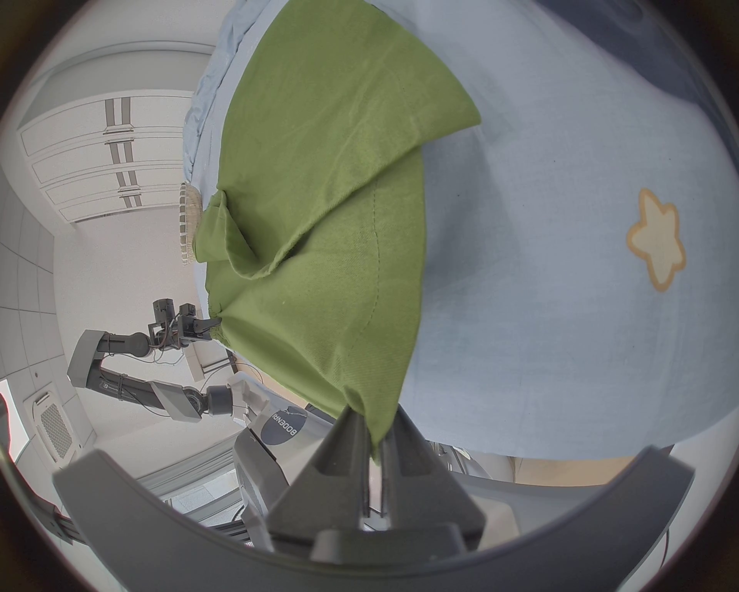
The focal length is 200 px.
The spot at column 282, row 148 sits 13.5 cm from the camera.
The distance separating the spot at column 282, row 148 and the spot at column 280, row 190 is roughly 3.7 cm.
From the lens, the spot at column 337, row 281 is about 10.0 cm away.
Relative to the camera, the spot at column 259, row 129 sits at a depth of 14.7 cm.
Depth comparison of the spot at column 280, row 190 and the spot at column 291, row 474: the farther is the spot at column 291, row 474.
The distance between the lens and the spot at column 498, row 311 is 8.2 cm.
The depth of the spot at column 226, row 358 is 288.8 cm.
